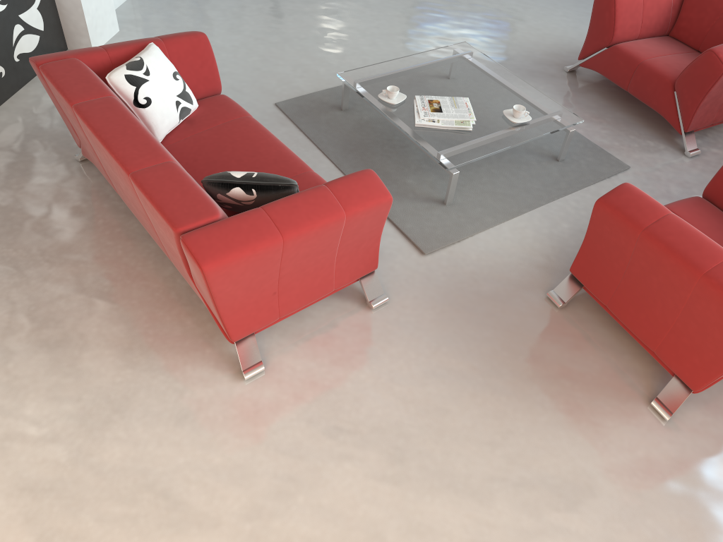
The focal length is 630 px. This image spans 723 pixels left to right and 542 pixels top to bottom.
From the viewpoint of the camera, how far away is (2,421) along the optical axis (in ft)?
8.17

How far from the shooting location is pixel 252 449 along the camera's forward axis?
249 centimetres

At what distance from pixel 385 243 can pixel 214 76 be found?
1.36 meters

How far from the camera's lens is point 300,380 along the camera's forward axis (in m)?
2.74

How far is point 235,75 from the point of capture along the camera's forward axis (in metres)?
4.51

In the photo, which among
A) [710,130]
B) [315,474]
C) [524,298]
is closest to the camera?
[315,474]

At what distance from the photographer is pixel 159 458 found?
2.44 metres

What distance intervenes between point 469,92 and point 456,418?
225 centimetres

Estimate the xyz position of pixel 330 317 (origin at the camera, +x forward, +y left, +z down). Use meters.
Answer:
(3.00, 0.15, 0.22)

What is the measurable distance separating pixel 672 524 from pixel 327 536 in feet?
4.36

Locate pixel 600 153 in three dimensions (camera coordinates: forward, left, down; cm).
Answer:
(416, -159, -78)

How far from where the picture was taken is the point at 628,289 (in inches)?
112

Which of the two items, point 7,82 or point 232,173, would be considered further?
point 7,82

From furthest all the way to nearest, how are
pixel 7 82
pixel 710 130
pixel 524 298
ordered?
pixel 710 130 → pixel 7 82 → pixel 524 298

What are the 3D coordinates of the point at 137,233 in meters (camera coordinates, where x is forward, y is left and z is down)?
(3.30, 1.18, -0.20)

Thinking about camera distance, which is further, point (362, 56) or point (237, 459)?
point (362, 56)

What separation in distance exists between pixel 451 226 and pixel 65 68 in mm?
2121

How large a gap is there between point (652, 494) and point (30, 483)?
2398mm

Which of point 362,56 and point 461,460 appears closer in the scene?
point 461,460

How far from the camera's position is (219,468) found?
95.6 inches

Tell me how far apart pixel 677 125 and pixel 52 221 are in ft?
12.9

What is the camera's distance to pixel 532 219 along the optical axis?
11.9 ft

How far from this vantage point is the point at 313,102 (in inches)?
170
